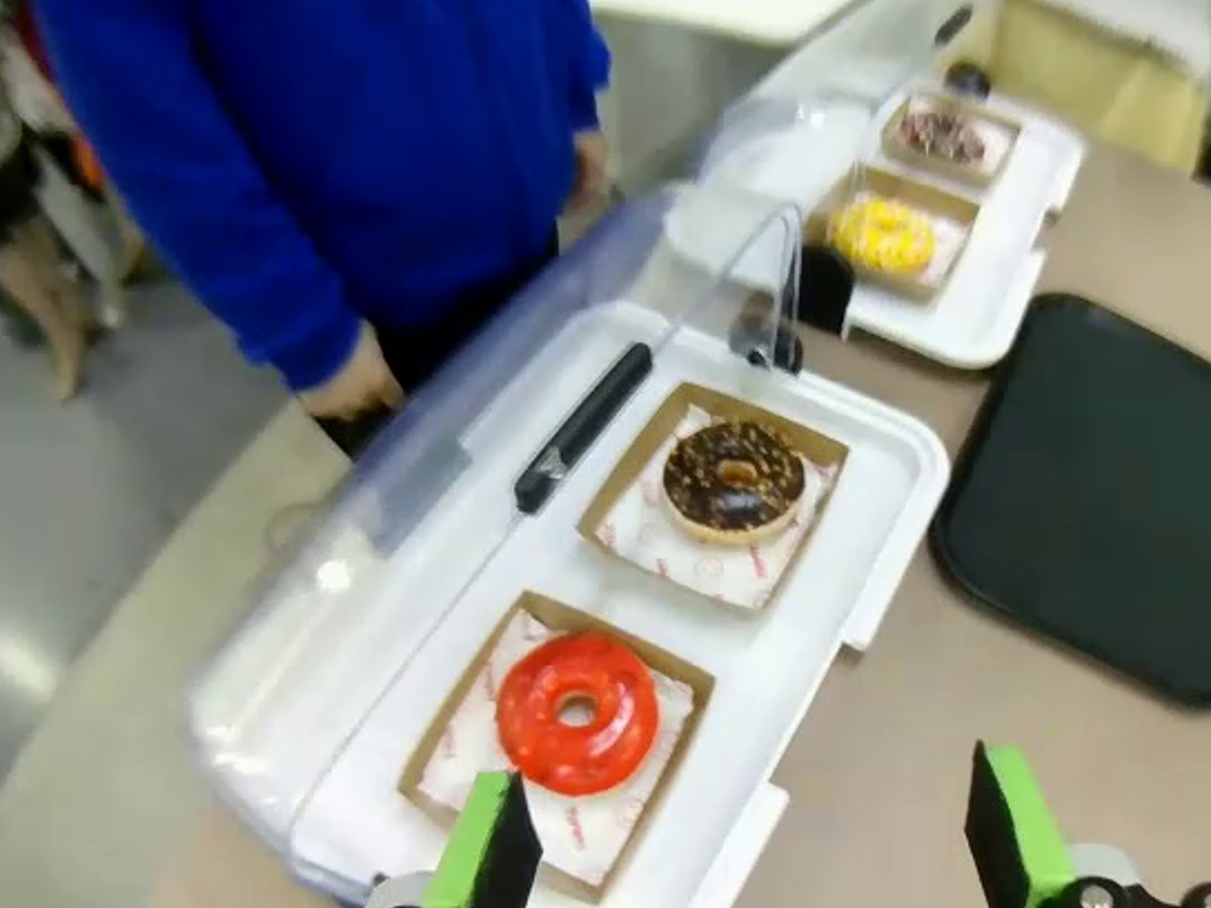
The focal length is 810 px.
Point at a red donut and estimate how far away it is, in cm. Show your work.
Pixel: (595, 677)
Endpoints: (564, 637), (590, 793)
Size in the image = √((590 - 564)² + (793 - 637)²) = 158 px
True size ≈ 8.9 cm
Depth = focal length · true size / size in the image = 810 · 8.9 / 158 = 45.6 cm
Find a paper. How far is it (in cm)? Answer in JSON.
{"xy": [582, 833], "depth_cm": 42.7}
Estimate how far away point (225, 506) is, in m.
1.727
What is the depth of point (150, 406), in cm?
190.5
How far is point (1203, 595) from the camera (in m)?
0.505
